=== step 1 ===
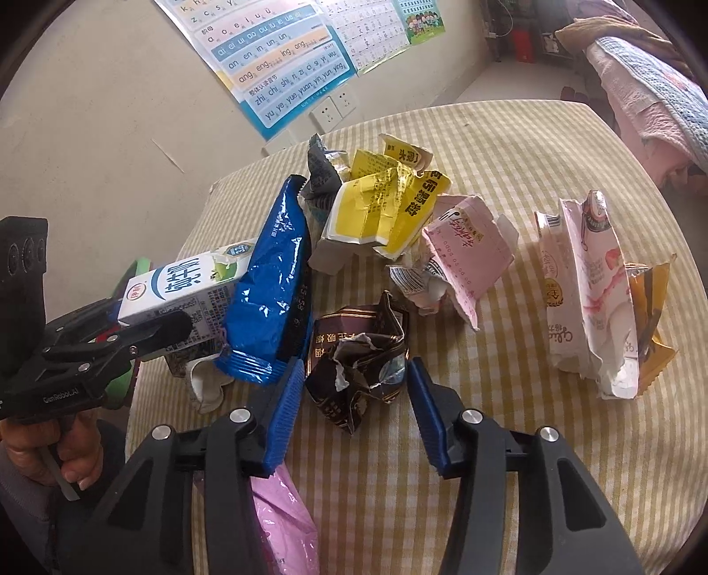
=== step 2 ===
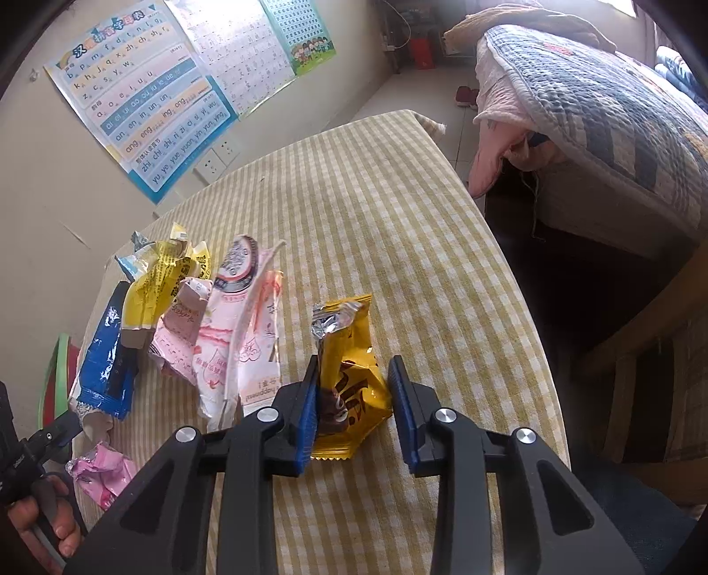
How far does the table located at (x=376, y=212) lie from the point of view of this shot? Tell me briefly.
It's about 17.9cm away.
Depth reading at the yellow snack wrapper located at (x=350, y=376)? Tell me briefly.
Estimated at 10.3cm.
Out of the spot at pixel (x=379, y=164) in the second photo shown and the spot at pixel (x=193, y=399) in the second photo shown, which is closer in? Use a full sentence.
The spot at pixel (x=193, y=399) in the second photo shown is nearer.
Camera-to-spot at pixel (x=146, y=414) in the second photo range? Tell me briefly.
16.1cm or so.
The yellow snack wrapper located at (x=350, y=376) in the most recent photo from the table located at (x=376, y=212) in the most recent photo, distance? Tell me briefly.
Just about 11.8cm.
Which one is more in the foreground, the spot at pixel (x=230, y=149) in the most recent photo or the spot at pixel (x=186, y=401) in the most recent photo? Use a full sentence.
Pretty sure it's the spot at pixel (x=186, y=401) in the most recent photo.
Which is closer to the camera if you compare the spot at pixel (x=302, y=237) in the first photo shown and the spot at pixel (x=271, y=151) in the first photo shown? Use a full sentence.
The spot at pixel (x=302, y=237) in the first photo shown is closest.
